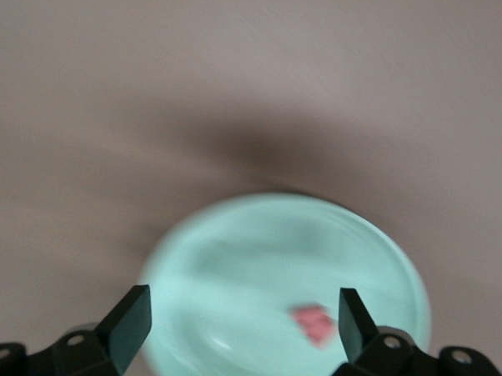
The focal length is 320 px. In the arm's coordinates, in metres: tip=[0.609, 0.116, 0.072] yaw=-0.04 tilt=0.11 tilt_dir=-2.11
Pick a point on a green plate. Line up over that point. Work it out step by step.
Green plate: at (250, 251)
Where the gripper would land: (258, 240)
Gap right in the picture ~ -0.006 m
Gap up in the picture ~ -0.009 m
Picture right, in the arm's axes = (cos(yaw), sin(yaw)) = (cos(-0.04), sin(-0.04)) = (0.999, -0.040)
Picture up, in the arm's axes = (-sin(yaw), cos(yaw)) = (0.040, 0.999)
Move = gap right * picture right + gap up * picture up = -0.006 * (0.999, -0.040) + (-0.009) * (0.040, 0.999) = (-0.006, -0.009) m
Goal = tip + move = (0.609, 0.116) + (-0.006, -0.009) = (0.603, 0.107) m
Distance to move = sqrt((-0.006)**2 + (-0.009)**2) = 0.011 m
Already lined up (within 0.02 m)? 0.011 < 0.02, so yes
